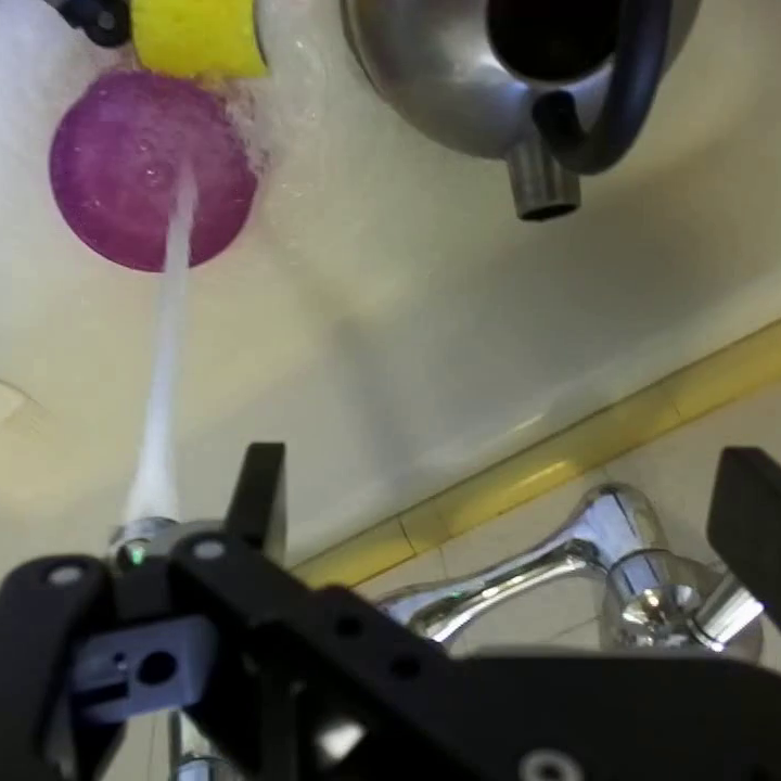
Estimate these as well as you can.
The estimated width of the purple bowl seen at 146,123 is 11.7 cm.
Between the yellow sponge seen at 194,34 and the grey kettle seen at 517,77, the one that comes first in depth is the grey kettle.
